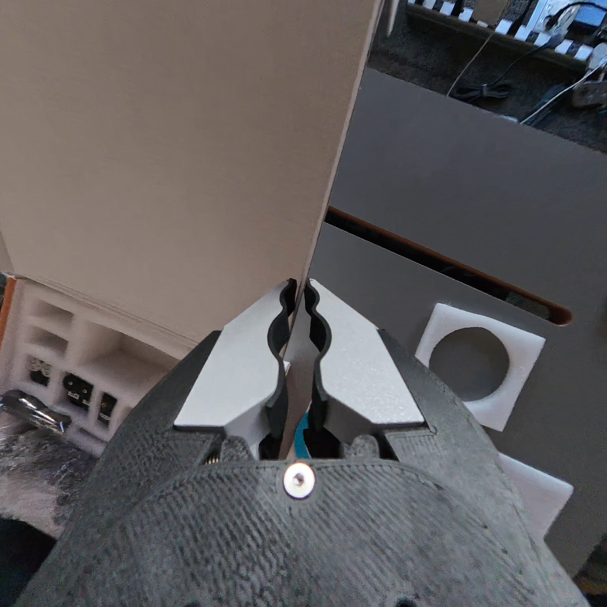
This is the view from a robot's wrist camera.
the spot at pixel (435, 370) depth (from camera) ... 309 mm
the spot at pixel (412, 53) depth (from camera) ... 901 mm
the spot at pixel (250, 73) depth (from camera) ... 144 mm
the spot at pixel (32, 552) depth (from camera) ... 361 mm
